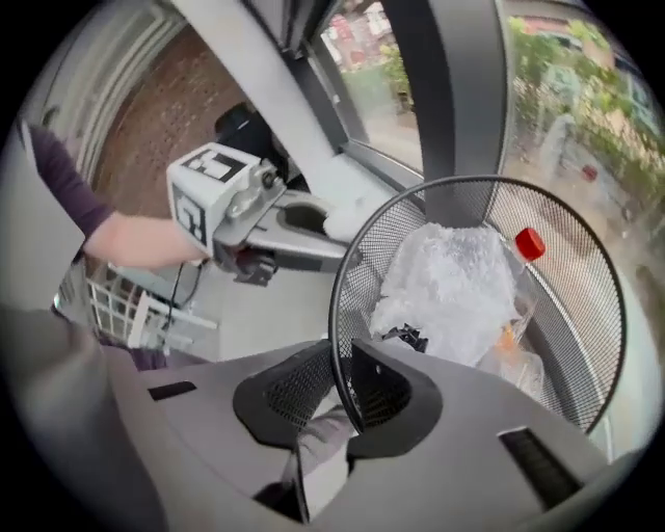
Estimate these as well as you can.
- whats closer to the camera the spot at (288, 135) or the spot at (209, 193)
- the spot at (209, 193)
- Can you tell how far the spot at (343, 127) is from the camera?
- 0.696 m
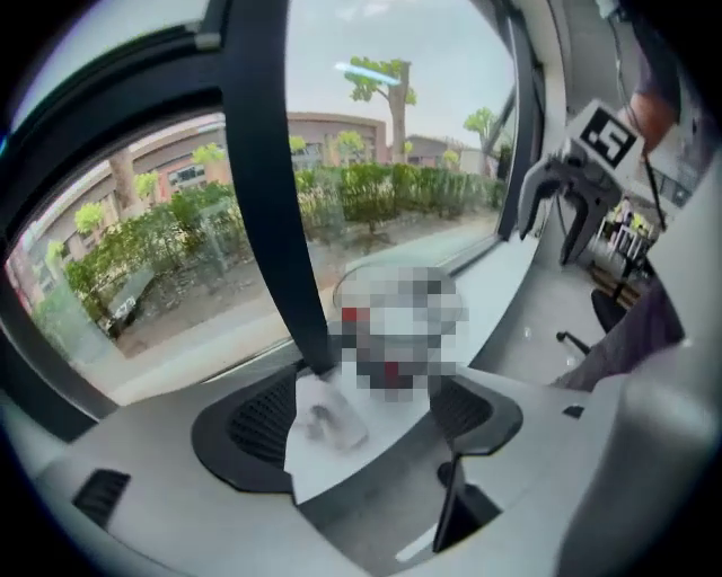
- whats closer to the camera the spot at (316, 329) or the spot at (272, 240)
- the spot at (272, 240)
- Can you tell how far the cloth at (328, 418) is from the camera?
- 0.296 m
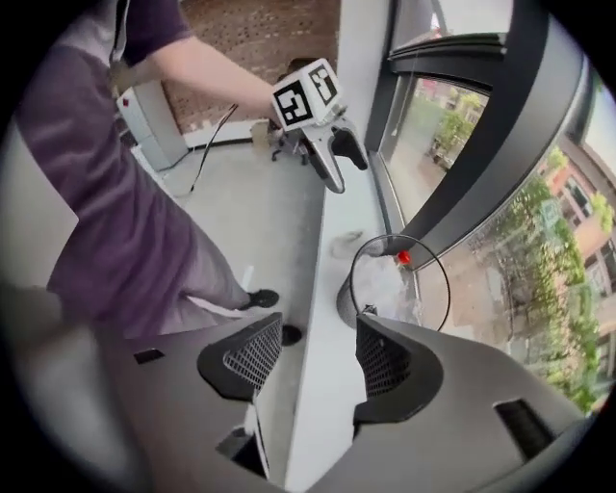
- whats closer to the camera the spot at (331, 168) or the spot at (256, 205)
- the spot at (331, 168)
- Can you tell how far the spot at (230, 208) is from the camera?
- 1.040 m
